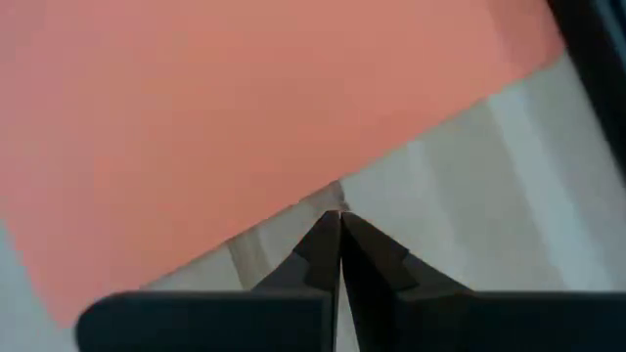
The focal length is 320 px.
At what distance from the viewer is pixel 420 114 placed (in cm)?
15.5

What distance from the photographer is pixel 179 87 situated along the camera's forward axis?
0.489ft

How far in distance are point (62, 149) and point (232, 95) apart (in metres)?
0.081

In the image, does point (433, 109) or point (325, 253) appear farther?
point (433, 109)

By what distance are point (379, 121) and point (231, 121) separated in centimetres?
7.0

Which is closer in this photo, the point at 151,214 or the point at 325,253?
the point at 325,253

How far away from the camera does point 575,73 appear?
0.163 m

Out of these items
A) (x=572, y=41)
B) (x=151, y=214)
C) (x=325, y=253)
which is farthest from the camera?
(x=572, y=41)

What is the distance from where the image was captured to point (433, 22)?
0.162 meters

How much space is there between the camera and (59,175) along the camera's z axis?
5.59 inches

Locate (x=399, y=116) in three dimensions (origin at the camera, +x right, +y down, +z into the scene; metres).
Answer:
(0.042, -0.029, 0.154)

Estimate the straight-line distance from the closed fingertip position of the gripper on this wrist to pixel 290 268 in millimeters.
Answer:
45

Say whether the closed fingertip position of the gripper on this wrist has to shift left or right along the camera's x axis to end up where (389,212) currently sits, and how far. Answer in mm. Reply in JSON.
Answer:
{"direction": "right", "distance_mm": 25}

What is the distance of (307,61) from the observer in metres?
0.155

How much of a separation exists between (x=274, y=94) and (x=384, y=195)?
0.071 m

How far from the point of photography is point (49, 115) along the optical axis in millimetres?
146

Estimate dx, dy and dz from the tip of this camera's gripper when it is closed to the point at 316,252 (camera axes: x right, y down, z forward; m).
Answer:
(-0.010, -0.001, -0.035)

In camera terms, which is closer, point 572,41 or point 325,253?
point 325,253

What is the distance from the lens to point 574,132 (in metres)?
0.159

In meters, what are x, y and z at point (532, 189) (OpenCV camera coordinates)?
(0.107, 0.006, 0.154)

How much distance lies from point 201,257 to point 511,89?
17.1cm

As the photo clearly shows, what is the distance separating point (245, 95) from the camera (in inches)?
5.92

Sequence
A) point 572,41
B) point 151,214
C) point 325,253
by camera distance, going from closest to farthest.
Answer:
point 325,253 → point 151,214 → point 572,41

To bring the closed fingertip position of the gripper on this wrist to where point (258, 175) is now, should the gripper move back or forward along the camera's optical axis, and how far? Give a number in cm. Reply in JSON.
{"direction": "forward", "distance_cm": 3.7}

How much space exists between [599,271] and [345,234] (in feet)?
0.472

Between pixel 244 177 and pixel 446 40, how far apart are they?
12.3cm

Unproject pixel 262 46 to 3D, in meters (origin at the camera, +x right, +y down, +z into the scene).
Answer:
(-0.025, -0.064, 0.155)
